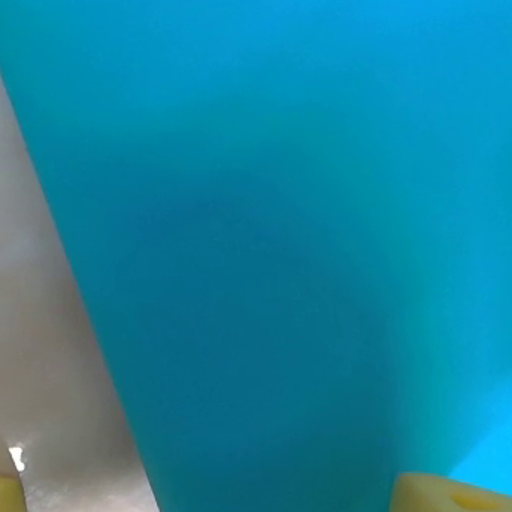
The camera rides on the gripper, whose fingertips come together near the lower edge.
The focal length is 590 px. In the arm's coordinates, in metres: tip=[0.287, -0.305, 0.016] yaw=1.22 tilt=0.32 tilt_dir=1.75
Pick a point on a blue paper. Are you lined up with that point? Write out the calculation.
Blue paper: pixel (326, 145)
Where the gripper would land: (204, 498)
Offset right in the image ≈ 0.017 m
Offset up in the image ≈ 0.054 m
Image right, in the arm's axes = (cos(yaw), sin(yaw)) = (cos(1.22), sin(1.22)) = (0.344, 0.939)
Image up, in the arm's axes = (-sin(yaw), cos(yaw)) = (-0.939, 0.344)
Move = offset right * image right + offset up * image up = 0.017 * (0.344, 0.939) + 0.054 * (-0.939, 0.344) = (-0.045, 0.035) m
Target = tip + move = (0.287, -0.305) + (-0.045, 0.035) = (0.242, -0.270) m
Distance to move = sqrt((-0.045)^2 + 0.035^2) = 0.057 m
Lined up (within 0.02 m)? 0.057 >= 0.02, so no
